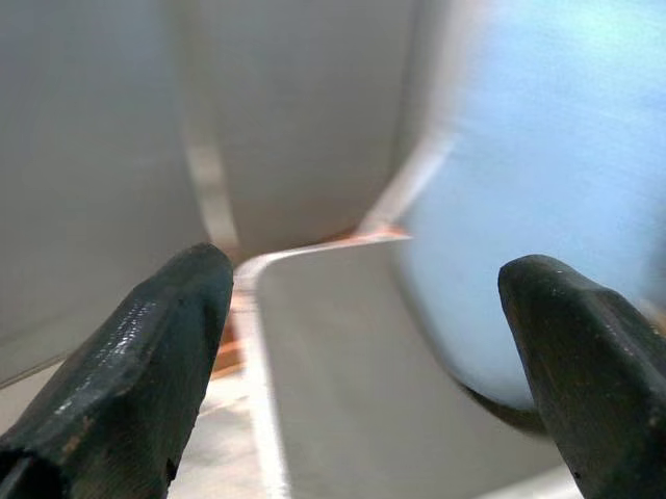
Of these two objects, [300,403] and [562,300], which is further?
[300,403]

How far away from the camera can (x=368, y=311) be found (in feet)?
1.709

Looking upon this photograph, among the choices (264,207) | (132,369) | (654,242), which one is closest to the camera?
(132,369)

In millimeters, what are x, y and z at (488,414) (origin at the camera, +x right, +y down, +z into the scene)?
(161, 175, 425)

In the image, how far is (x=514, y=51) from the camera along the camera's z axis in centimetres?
39.3

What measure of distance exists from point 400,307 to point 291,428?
0.197 m

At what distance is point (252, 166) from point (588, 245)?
1.917ft

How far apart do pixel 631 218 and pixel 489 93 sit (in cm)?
19.1

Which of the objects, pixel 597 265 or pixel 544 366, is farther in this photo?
pixel 597 265

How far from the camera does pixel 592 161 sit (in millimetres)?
312

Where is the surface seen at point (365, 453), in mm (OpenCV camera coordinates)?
(33, 202, 398)

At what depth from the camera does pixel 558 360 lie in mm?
78

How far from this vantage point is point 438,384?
0.450m

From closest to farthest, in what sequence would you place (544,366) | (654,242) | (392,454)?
1. (544,366)
2. (654,242)
3. (392,454)

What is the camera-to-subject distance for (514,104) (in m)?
0.384

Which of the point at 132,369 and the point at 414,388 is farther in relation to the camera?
the point at 414,388

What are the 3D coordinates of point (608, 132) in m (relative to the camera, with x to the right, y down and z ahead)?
(0.203, -0.081, 0.304)

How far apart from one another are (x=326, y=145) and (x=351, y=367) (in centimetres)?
48.5

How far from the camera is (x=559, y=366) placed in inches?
3.05

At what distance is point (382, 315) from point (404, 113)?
0.495 meters

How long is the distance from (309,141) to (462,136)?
16.00 inches

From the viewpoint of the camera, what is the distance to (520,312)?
94 millimetres

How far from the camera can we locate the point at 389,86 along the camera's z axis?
2.688ft
